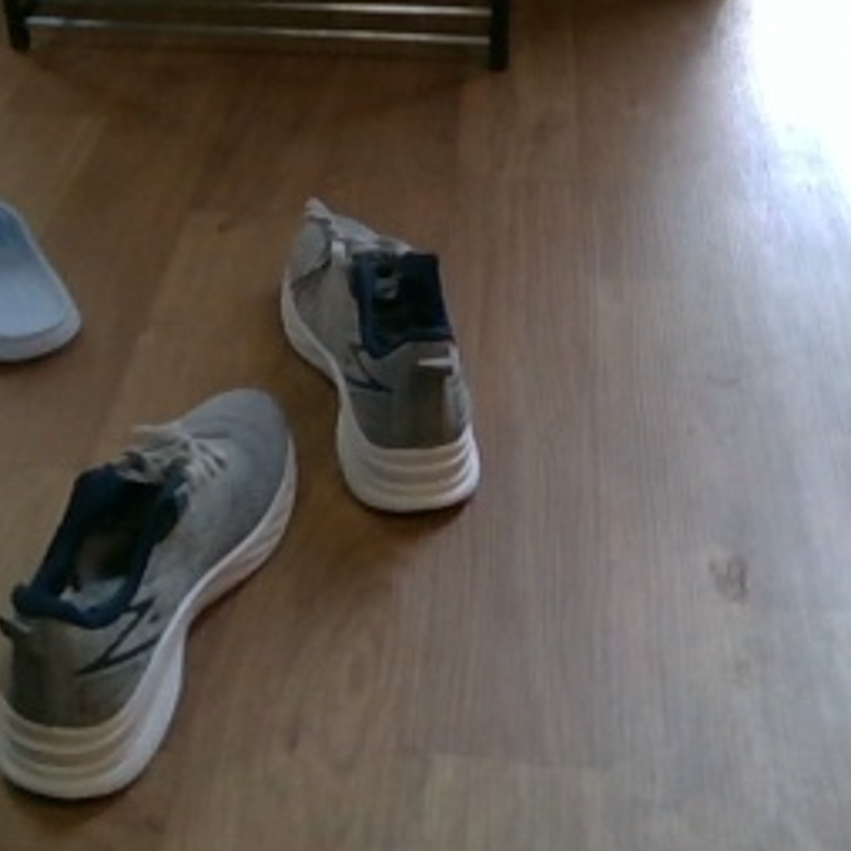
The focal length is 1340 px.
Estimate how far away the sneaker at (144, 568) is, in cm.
76.6
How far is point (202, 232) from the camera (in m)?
1.097
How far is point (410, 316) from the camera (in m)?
0.830
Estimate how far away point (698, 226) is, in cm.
110.8
